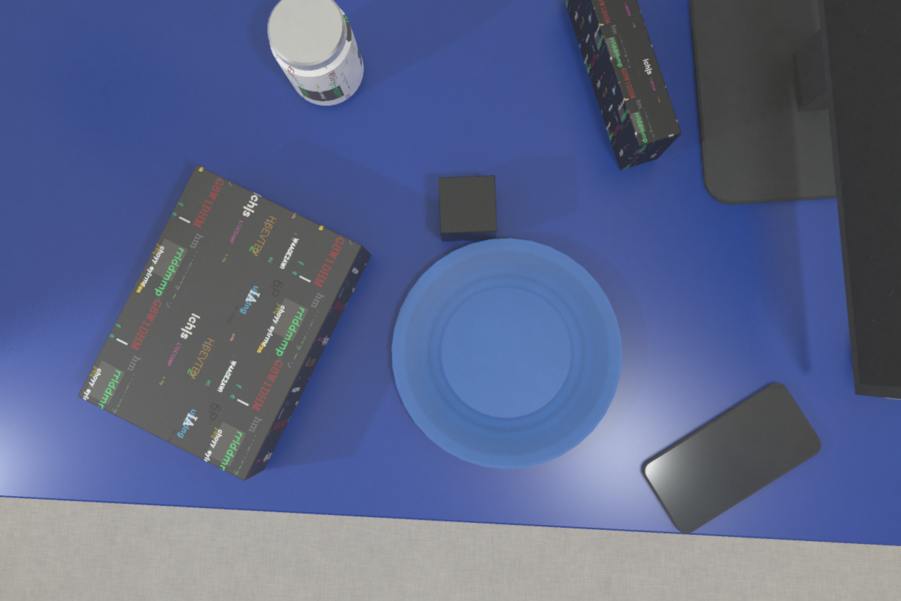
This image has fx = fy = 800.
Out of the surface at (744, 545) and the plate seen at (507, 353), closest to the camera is the plate seen at (507, 353).
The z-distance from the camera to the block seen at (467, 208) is 28 inches.
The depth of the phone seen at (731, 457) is 29 inches.
